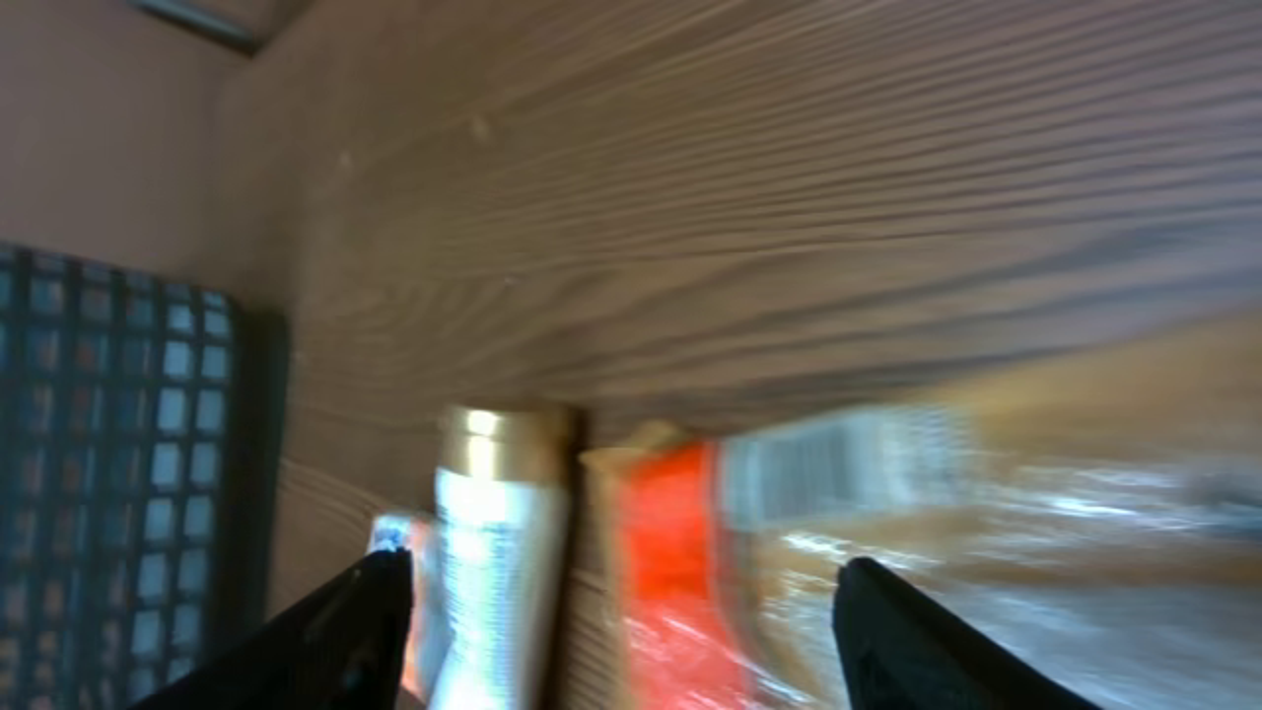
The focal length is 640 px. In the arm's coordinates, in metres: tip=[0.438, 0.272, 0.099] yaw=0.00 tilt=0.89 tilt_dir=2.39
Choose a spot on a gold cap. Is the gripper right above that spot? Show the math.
Gold cap: pixel (505, 436)
Going straight down, the gripper lands at: (885, 521)
Error right in the picture ≈ -0.128 m
Error up in the picture ≈ 0.022 m
Picture right, in the arm's axes = (cos(yaw), sin(yaw)) = (cos(0.00), sin(0.00)) = (1.000, 0.000)
Picture up, in the arm's axes = (-sin(yaw), cos(yaw)) = (0.000, 1.000)
Move = error right · picture right + error up · picture up = -0.128 · (1.000, 0.000) + 0.022 · (0.000, 1.000) = (-0.128, 0.022) m
New position = tip + move = (0.438, 0.272) + (-0.128, 0.022) = (0.310, 0.294) m
Distance to move = √((-0.128)² + 0.022²) = 0.130 m
Lined up (within 0.02 m)? 0.130 ≥ 0.02, so no
